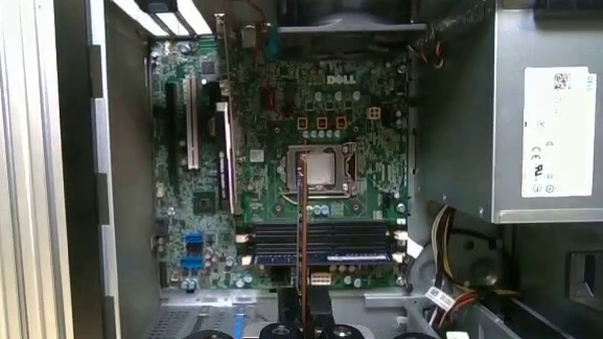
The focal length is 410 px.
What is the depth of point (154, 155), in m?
0.40
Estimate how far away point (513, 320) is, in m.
0.33
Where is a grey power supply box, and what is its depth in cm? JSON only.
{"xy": [456, 110], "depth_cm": 30.6}
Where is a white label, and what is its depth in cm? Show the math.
Pixel: (558, 132)
Endpoints: (558, 196), (560, 67)
Span in pixels = √((560 - 558)² + (196 - 67)²) = 129 px
True span ≈ 7.9 cm
Distance from the camera = focal length × true span / span in pixels = 410 × 7.9 / 129 = 25.1 cm
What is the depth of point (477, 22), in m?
0.27
